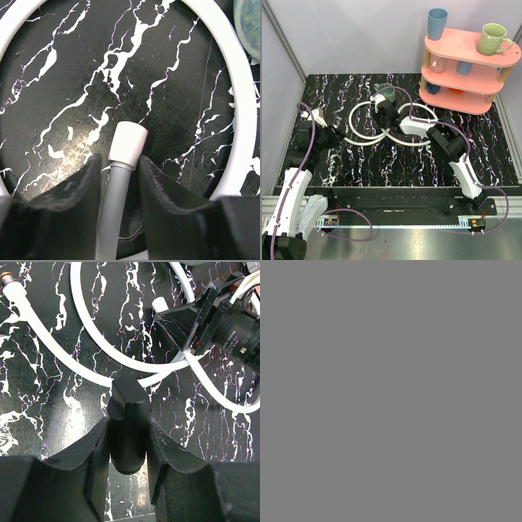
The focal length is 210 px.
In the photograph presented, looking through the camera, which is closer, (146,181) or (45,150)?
(146,181)

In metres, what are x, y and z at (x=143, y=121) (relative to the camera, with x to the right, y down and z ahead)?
(0.011, -0.007, 0.168)

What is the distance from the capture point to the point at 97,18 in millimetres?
178

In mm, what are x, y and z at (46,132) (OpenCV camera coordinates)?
(-69, 2, 174)

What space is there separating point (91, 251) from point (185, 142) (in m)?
0.103

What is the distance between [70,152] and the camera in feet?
0.560

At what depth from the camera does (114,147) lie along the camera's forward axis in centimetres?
14.2

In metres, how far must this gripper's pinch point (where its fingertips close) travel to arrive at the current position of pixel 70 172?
0.048

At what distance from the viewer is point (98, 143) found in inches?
6.68

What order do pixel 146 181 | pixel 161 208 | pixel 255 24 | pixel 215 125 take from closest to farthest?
pixel 161 208, pixel 146 181, pixel 255 24, pixel 215 125

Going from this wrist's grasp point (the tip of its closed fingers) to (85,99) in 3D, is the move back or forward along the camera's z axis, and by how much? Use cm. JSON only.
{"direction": "forward", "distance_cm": 2.5}

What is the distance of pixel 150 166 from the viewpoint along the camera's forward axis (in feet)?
0.389

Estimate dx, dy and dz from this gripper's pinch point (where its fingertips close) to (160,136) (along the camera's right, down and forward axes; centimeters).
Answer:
(3.1, -1.6, 1.8)

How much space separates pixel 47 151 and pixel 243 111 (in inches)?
6.02

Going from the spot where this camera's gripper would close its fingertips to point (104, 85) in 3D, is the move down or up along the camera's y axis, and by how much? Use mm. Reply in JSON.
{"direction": "up", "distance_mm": 57}

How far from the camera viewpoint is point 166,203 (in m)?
0.069

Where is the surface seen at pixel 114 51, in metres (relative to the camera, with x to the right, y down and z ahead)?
(-0.013, -0.065, 0.175)

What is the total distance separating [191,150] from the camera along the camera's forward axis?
16.4 cm

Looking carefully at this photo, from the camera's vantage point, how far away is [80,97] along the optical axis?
0.174 m

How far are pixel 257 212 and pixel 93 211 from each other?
8.4cm

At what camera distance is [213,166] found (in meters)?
0.161

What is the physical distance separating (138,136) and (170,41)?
0.084 m

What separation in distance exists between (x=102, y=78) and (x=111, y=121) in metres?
0.036

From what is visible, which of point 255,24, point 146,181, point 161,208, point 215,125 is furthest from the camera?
point 215,125

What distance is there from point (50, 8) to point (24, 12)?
22 mm

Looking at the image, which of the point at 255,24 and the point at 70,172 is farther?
the point at 70,172

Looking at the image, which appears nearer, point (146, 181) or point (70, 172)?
point (146, 181)
